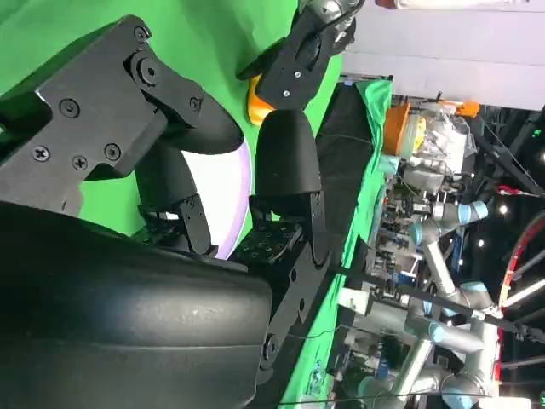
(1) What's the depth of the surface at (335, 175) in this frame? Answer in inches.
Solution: around 33.2 inches
